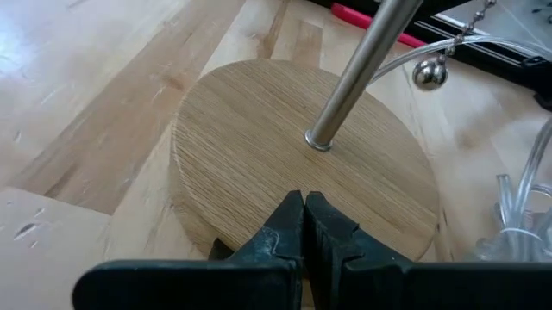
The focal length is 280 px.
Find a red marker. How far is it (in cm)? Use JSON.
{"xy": [343, 13], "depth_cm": 29.8}
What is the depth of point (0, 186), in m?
0.109
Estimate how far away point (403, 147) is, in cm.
15.4
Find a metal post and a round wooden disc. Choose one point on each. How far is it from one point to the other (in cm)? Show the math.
Metal post: pixel (346, 98), depth ≈ 12.6 cm
Round wooden disc: pixel (244, 158), depth ≈ 13.1 cm
Difference across the image ≈ 5.4 cm
Depth difference = 13.1 - 12.6 = 0.5 cm
Total distance = sqrt(difference across the image^2 + depth difference^2) = sqrt(5.4^2 + 0.5^2) = 5.4 cm
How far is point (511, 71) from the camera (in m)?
0.336
